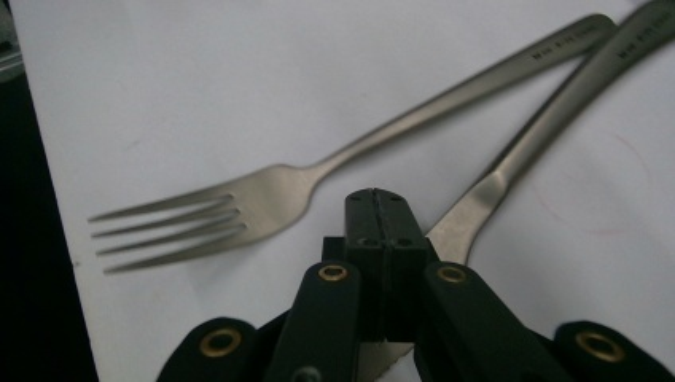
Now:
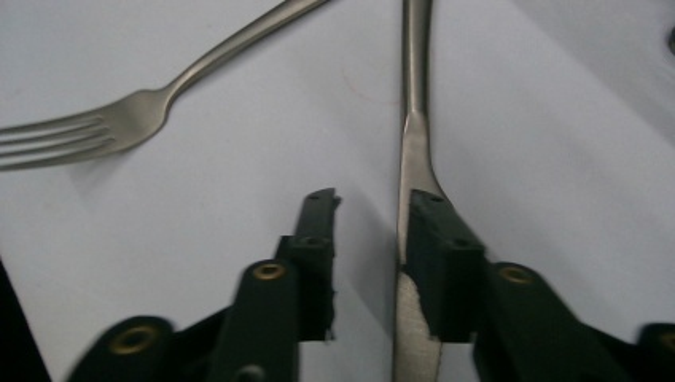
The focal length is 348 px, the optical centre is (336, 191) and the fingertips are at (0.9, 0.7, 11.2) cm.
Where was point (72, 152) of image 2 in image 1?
[197, 242]
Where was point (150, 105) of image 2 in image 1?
[290, 187]
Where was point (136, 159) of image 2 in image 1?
[264, 255]
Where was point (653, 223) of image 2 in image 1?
out of view
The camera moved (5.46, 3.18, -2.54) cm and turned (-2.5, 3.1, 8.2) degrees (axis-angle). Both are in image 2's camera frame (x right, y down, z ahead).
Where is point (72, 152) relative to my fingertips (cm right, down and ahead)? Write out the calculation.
Same point in image 1: (197, 242)
Lens distortion: small
With the camera's turn undone = (197, 242) rotated by (2.5, -3.1, -8.2) degrees = (184, 249)
Parallax in x = 184 − 72 = 112 px
Pixels from centre = 184 − 336 = -152 px
Depth = (focal length × move right − pixels from centre × move ahead) ÷ parallax = (348 × 5.46 − (-152) × (-2.54)) ÷ 112 = (1900.08 − 386.08) ÷ 112 = 1514 ÷ 112 = 13.5 cm
Right of the camera ≈ -10.4 cm
Down from the camera ≈ -1.5 cm
From the fingertips = (right, down, depth) − fingertips = (-10.4, -1.5, 13.5) − (0.9, 0.7, 11.2) = (-11.3, -2.2, 2.3) cm
Between the fingers? no
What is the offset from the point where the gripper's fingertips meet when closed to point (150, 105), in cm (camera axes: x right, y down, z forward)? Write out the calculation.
Same point in image 1: (290, 187)
Lens distortion: small
With the camera's turn undone = (290, 187) rotated by (2.5, -3.1, -8.2) degrees = (269, 180)
Parallax in x = 269 − 150 = 119 px
Pixels from centre = 269 − 336 = -67 px
Depth = (focal length × move right − pixels from centre × move ahead) ÷ parallax = (348 × 5.46 − (-67) × (-2.54)) ÷ 119 = (1900.08 − 170.18) ÷ 119 = 1729.9 ÷ 119 = 14.5 cm
Right of the camera ≈ -7.9 cm
Down from the camera ≈ -3.6 cm
From the fingertips = (right, down, depth) − fingertips = (-7.9, -3.6, 14.5) − (0.9, 0.7, 11.2) = (-8.8, -4.3, 3.3) cm
Between the fingers? no
